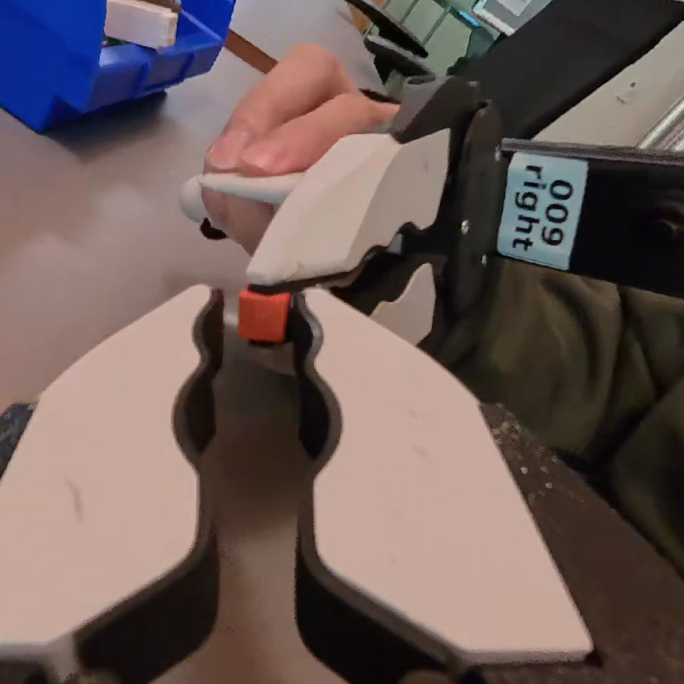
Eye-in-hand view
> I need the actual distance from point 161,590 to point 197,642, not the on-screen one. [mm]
11 millimeters.
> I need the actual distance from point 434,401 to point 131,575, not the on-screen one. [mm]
50 millimeters.
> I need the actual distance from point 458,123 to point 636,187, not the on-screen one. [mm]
64 millimeters.
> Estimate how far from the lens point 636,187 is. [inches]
8.7 inches.
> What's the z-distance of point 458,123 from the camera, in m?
0.205 meters.
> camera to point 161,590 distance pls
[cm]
6.6 centimeters.
